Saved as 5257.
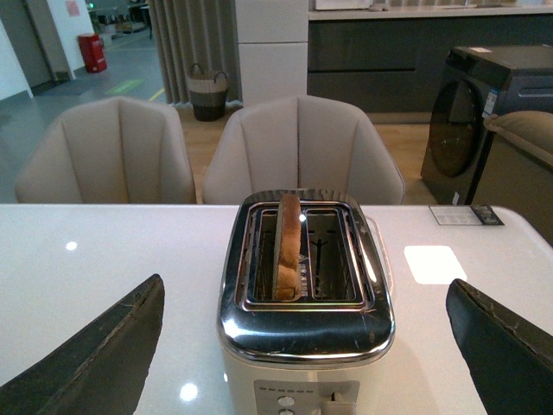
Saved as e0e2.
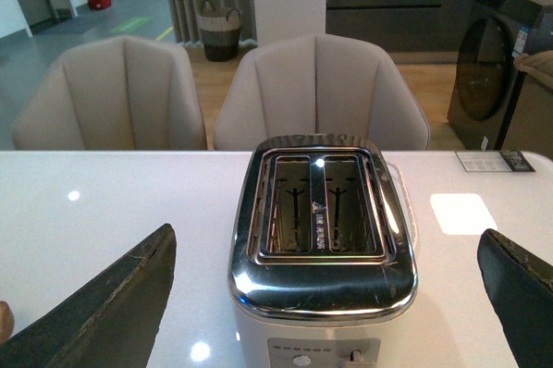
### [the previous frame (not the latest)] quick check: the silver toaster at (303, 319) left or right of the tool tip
right

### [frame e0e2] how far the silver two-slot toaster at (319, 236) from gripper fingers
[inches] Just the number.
8.6

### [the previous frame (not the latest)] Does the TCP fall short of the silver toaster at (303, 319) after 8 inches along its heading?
No

